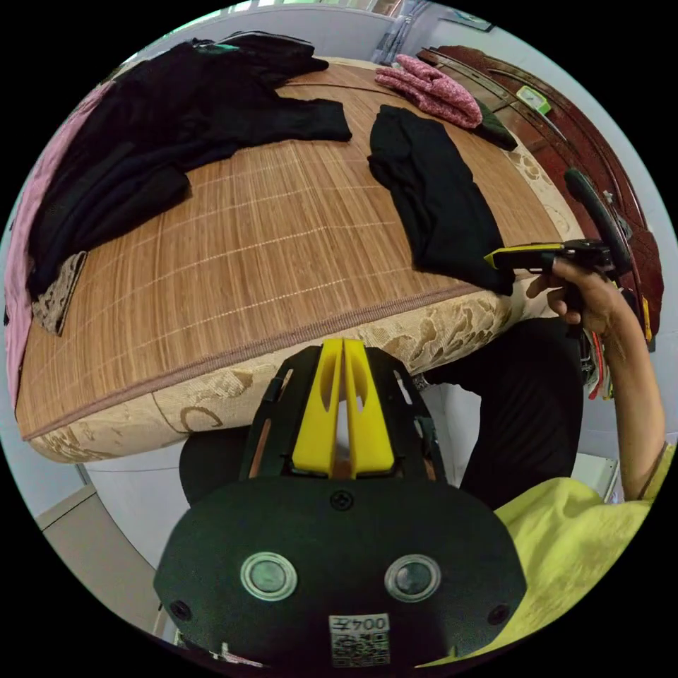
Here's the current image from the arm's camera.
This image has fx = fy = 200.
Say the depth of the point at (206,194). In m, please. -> 0.212 metres
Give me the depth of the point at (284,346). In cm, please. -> 21.4 centimetres
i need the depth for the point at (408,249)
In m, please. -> 0.259 metres
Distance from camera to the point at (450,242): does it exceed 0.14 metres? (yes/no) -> yes
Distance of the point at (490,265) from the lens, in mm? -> 265 millimetres
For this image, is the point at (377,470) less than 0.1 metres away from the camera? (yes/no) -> yes
